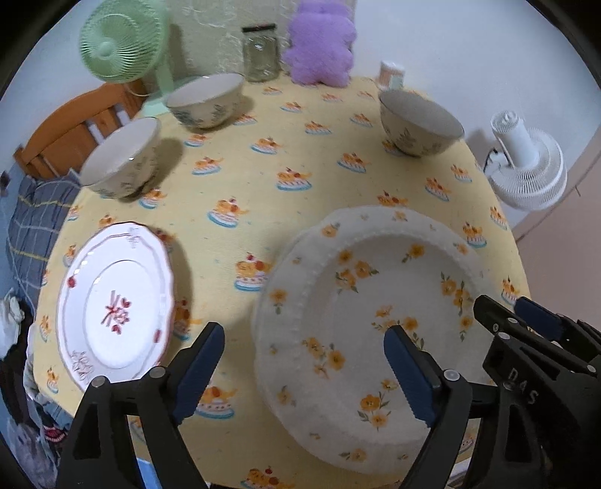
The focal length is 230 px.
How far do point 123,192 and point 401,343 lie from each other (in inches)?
11.96

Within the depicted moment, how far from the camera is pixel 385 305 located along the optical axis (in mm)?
177

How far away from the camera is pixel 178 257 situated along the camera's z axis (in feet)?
0.678

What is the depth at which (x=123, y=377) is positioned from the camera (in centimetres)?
13.7

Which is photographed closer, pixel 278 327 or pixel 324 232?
pixel 278 327

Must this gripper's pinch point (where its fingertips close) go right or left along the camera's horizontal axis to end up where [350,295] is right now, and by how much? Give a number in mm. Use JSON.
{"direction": "right", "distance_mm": 37}

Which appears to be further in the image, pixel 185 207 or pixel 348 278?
pixel 185 207

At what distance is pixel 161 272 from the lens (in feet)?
0.551

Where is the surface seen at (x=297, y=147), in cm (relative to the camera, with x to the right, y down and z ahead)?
(-0.7, -15.0, 27.5)

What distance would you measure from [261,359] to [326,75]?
485 mm

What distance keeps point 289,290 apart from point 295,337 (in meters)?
0.032

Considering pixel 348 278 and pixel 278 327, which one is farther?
pixel 348 278

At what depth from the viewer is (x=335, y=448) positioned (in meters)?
0.110

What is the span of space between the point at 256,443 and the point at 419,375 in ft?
0.478

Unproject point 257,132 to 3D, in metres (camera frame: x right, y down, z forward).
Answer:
(-0.066, -0.187, 0.291)

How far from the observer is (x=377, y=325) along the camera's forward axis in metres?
0.171

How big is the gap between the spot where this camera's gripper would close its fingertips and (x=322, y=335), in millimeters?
38

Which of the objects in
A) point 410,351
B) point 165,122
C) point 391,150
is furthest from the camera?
point 165,122

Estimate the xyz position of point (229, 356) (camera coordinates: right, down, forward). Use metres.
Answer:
(-0.060, 0.076, 0.171)

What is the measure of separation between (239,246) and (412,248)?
15.6 centimetres

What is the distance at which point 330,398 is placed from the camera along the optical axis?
0.442ft

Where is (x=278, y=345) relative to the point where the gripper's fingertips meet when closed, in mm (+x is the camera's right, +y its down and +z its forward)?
(-15, 17, 9)

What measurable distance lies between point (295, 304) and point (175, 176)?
0.236 meters

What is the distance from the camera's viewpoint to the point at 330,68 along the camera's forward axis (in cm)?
32.8

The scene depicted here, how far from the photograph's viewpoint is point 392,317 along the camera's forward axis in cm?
17.3

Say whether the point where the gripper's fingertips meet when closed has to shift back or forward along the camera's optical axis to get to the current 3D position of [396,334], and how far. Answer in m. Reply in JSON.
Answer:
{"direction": "back", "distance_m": 0.034}

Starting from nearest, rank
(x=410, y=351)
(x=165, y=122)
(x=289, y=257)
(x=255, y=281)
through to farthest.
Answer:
(x=410, y=351), (x=289, y=257), (x=255, y=281), (x=165, y=122)
